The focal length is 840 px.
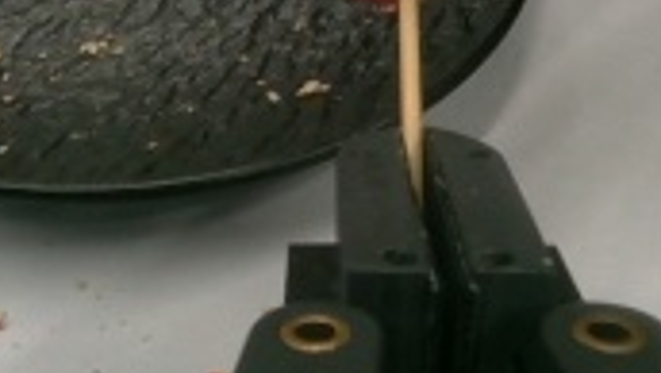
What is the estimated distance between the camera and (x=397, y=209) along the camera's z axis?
90 mm

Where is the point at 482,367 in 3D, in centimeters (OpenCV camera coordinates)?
(1.4, 1.7, 7.8)

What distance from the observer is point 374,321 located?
0.08 meters

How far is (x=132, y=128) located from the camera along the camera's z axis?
175 mm

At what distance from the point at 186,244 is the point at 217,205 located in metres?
0.01

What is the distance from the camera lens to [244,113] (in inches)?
7.07

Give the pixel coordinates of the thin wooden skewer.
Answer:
(405, 59)

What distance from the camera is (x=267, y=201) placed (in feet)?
0.61

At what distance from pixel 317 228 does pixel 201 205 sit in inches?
1.02

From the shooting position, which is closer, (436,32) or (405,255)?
(405,255)

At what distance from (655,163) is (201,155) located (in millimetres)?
107

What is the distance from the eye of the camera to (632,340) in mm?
71

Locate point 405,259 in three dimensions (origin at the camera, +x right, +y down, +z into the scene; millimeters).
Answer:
(7, 7, 82)

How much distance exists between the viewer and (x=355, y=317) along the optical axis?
0.07m

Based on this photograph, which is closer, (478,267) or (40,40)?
(478,267)

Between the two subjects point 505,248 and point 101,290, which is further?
point 101,290

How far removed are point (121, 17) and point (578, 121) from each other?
0.12 m

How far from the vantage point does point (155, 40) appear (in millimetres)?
201
